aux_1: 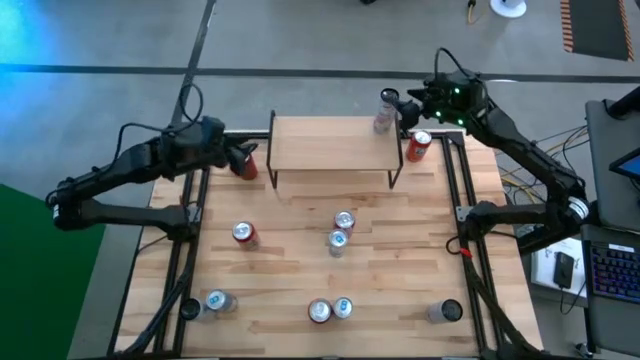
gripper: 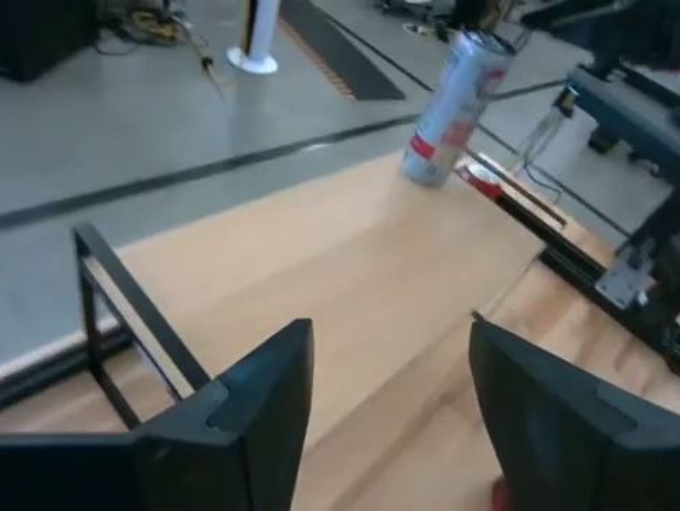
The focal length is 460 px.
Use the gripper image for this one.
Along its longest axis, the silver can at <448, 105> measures 0.158 metres.
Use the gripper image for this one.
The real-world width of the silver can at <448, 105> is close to 0.053 metres.
